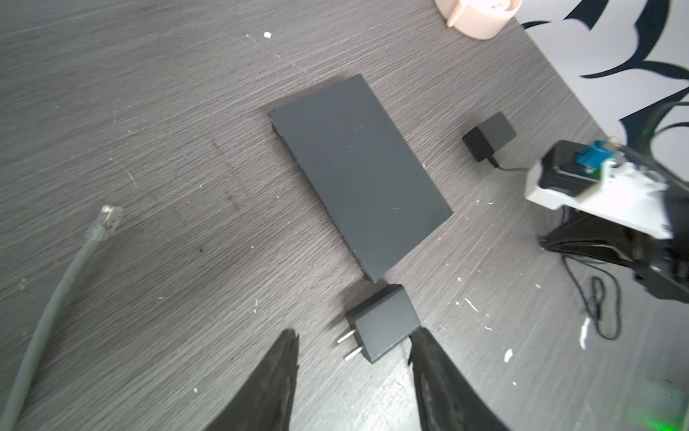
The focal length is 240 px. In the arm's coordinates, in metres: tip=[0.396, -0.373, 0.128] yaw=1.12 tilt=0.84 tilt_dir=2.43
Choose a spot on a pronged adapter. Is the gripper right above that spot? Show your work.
Pronged adapter: pixel (383, 329)
Where the gripper would land: (313, 320)
Error right in the image ≈ 0.050 m
Error up in the image ≈ -0.005 m
Image right, in the arm's axes = (cos(yaw), sin(yaw)) = (cos(1.12), sin(1.12)) = (0.436, 0.900)
Image up, in the arm's axes = (-sin(yaw), cos(yaw)) = (-0.900, 0.436)
Move = error right × image right + error up × image up = 0.050 × (0.436, 0.900) + (-0.005) × (-0.900, 0.436) = (0.026, 0.043) m
Goal = tip + move = (0.396, -0.373) + (0.026, 0.043) = (0.422, -0.330) m
Length of the move = √(0.026² + 0.043²) = 0.050 m
Lined up (within 0.02 m)? 0.050 ≥ 0.02, so no
